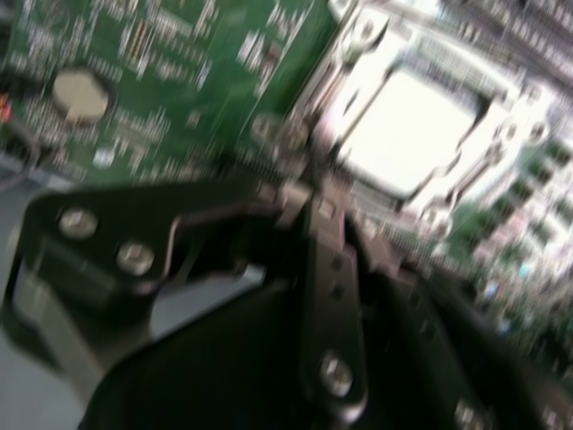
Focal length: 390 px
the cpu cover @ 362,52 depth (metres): 0.135
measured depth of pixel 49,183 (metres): 0.167
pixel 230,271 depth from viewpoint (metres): 0.111
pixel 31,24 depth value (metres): 0.140
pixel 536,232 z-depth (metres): 0.181
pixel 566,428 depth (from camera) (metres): 0.076
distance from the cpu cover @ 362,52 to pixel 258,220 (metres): 0.073
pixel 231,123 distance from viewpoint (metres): 0.158
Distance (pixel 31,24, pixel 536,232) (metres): 0.226
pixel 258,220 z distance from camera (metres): 0.106
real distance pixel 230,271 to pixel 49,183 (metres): 0.106
